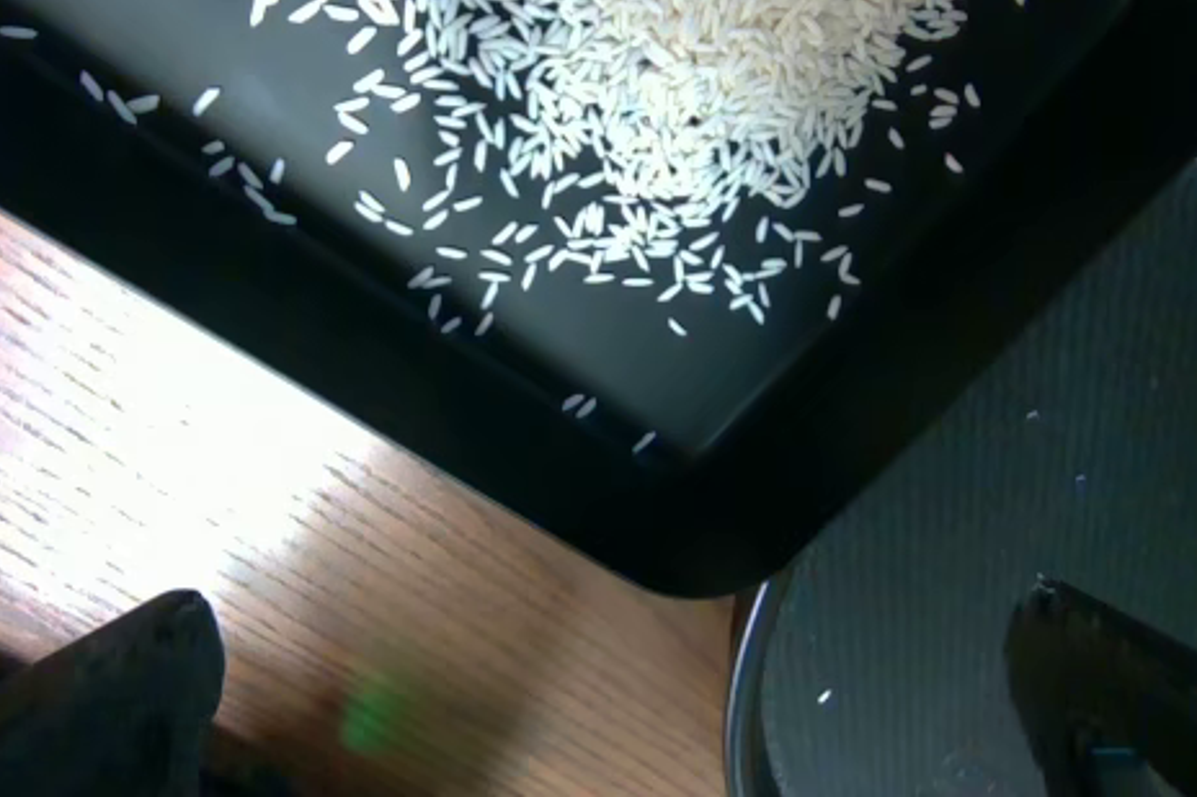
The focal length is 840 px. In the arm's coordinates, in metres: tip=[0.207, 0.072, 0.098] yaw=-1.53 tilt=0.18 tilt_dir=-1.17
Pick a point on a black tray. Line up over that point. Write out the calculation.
Black tray: pixel (1113, 70)
Going straight down, the gripper lands at: (537, 302)
Offset right in the picture ≈ 0.130 m
Offset up in the picture ≈ 0.052 m
Picture right, in the arm's axes = (cos(yaw), sin(yaw)) = (cos(-1.53), sin(-1.53)) = (0.041, -0.999)
Picture up, in the arm's axes = (-sin(yaw), cos(yaw)) = (0.999, 0.041)
Move = offset right × picture right + offset up × picture up = 0.130 × (0.041, -0.999) + 0.052 × (0.999, 0.041) = (0.057, -0.128) m
Goal = tip + move = (0.207, 0.072) + (0.057, -0.128) = (0.264, -0.056) m
Length of the move = √(0.057² + (-0.128)²) = 0.140 m
Lined up already (within 0.02 m)? 0.140 ≥ 0.02, so no
